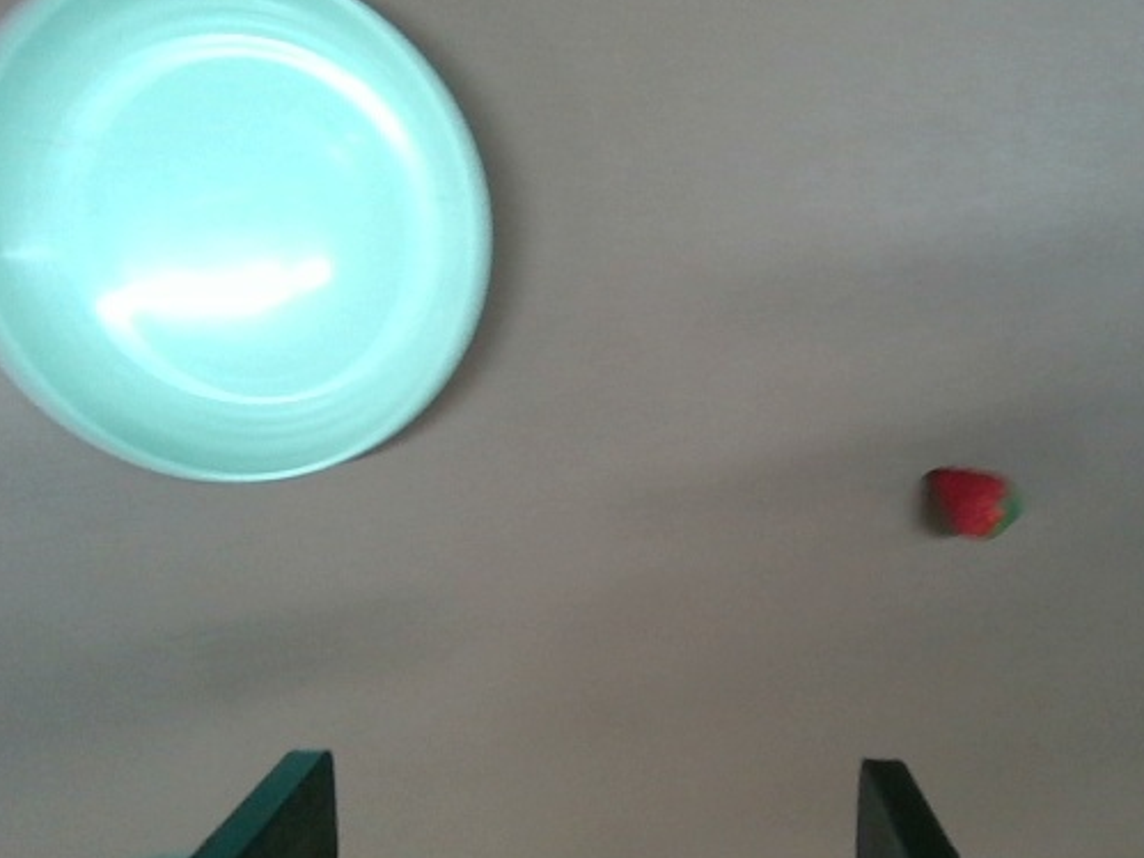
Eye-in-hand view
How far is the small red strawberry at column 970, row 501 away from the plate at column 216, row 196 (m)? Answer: approx. 0.343 m
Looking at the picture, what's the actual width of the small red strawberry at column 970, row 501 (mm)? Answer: approx. 39 mm
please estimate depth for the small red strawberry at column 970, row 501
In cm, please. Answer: approx. 39.3 cm
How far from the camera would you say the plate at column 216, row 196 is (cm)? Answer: approx. 35.7 cm
